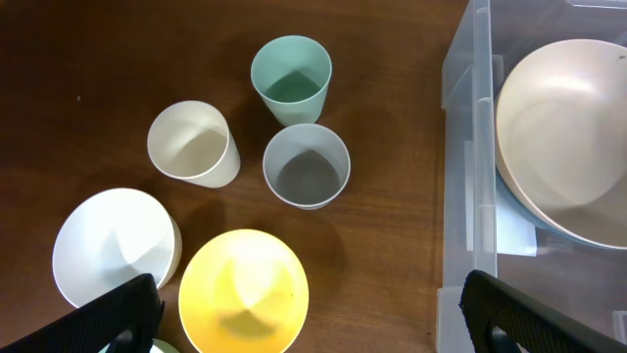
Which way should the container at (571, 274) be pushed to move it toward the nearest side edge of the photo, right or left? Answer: Right.
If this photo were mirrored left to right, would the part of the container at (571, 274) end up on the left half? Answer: Yes.
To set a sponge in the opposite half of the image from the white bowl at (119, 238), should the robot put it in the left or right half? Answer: Right.
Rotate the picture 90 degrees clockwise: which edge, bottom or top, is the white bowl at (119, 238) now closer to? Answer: Top.
